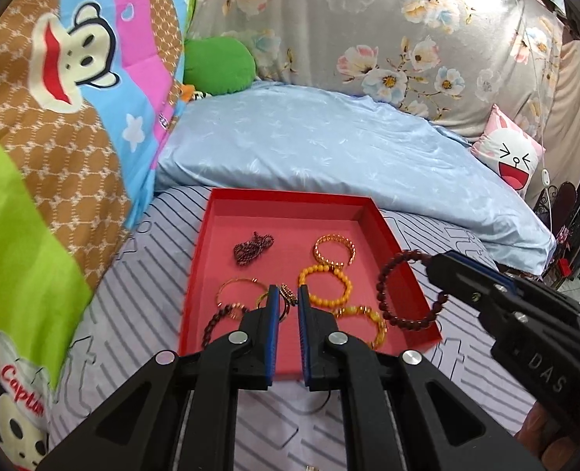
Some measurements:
How far does pixel 182,65 lie from the point of view of this shot?
Answer: 510 mm.
How far into the scene is pixel 443,187, counting from the camera?
Answer: 483 mm.
How far from the camera would you say pixel 252,273 is?
Answer: 279 mm.
What distance separates pixel 416,294 from the camera?
Answer: 233 mm.
Along the viewing direction, how far away is pixel 181,136?
Answer: 442 mm.
